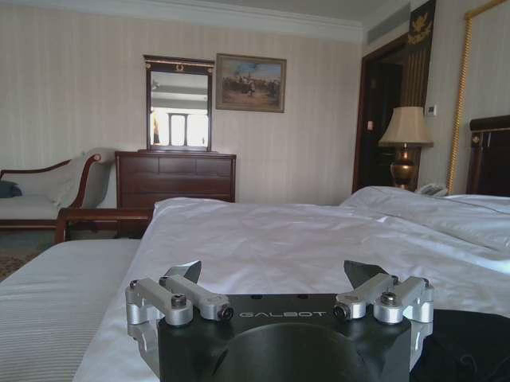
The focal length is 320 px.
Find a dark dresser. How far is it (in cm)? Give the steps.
Location: (149, 177)
Edges: (116, 179), (234, 180)
Size in pixels = sqrt((234 - 116)**2 + (180 - 179)**2) = 118 px
Physical size ~ 113.6 cm
Depth = focal length * physical size / size in pixels = 320 * 113.6 / 118 = 308.1 cm
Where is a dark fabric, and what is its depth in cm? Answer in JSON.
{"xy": [9, 190], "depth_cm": 297.4}
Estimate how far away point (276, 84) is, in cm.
364.4
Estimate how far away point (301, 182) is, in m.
3.872
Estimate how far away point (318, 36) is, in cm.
367.5
